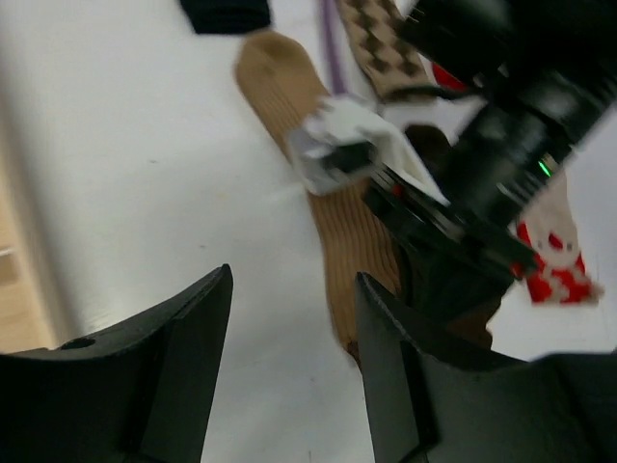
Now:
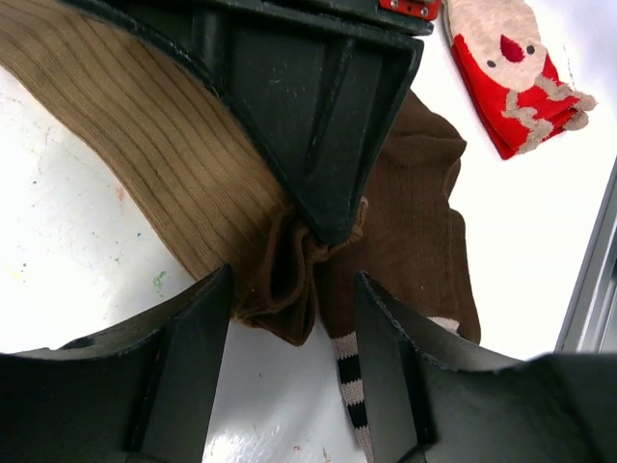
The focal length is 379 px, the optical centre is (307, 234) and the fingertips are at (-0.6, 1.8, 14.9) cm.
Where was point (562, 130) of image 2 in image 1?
[578, 301]
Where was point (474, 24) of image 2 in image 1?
[534, 219]
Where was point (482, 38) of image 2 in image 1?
[537, 228]
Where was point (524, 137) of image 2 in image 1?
[549, 294]
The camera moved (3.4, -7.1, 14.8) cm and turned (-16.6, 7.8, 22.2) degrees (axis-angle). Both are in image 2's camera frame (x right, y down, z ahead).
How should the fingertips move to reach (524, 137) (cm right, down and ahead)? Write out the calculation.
Match in image 1: (549, 294)
Lens distortion: small
Without the rotation = (549, 294) rotated by (16.6, -7.8, -22.2) degrees = (472, 103)
Disparity in x = 472 − 524 = -52 px
Pixels from centre = 472 − 307 = 165 px
Depth = (focal length × move right − pixels from centre × move ahead) ÷ disparity = (379 × 3.4 − 165 × 14.8) ÷ (-52) = (1288.6 − 2442) ÷ (-52) = -1153.4 ÷ (-52) = 22.2 cm
Right of the camera ≈ 13.0 cm
Down from the camera ≈ -5.7 cm
Offset = (right, down, depth) − fingertips = (13.0, -5.7, 22.2) − (-0.6, 1.8, 14.9) = (13.6, -7.5, 7.3) cm
Between the fingers? no
